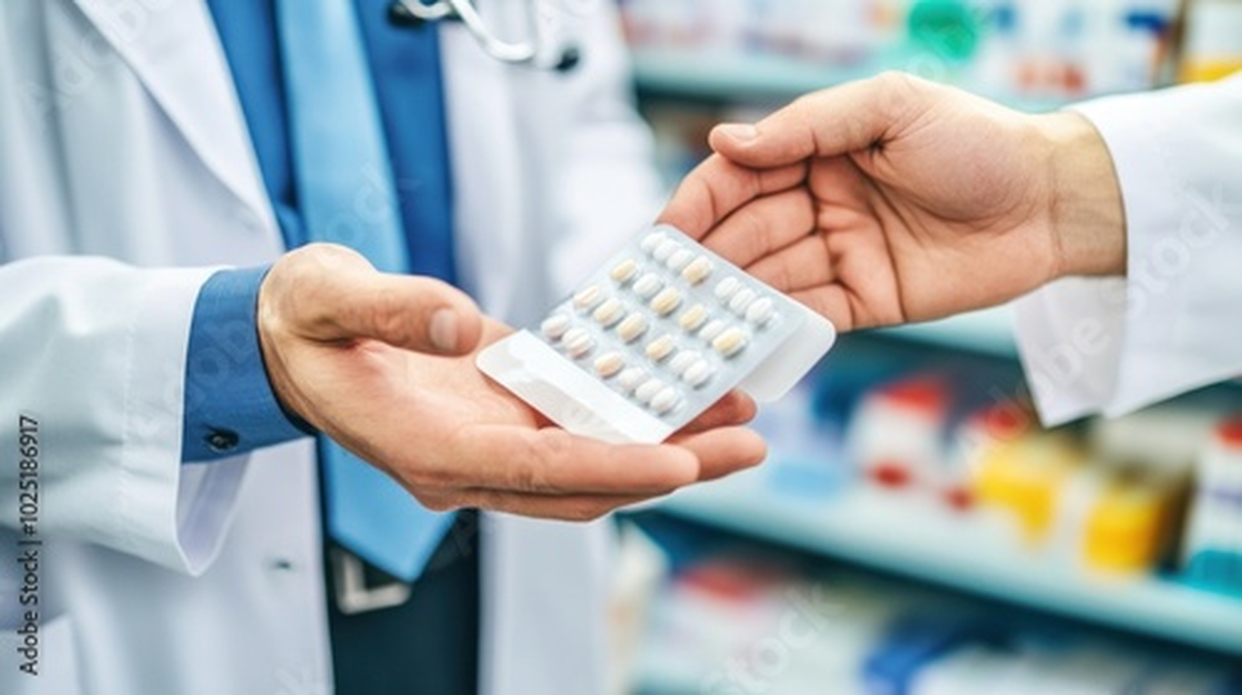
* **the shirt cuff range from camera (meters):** 0.769
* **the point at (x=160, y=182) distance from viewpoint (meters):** 0.858
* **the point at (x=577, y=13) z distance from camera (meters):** 1.058
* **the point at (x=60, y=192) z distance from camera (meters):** 0.846
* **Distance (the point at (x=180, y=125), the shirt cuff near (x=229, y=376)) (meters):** 0.128
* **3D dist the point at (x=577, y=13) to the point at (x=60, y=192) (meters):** 0.306
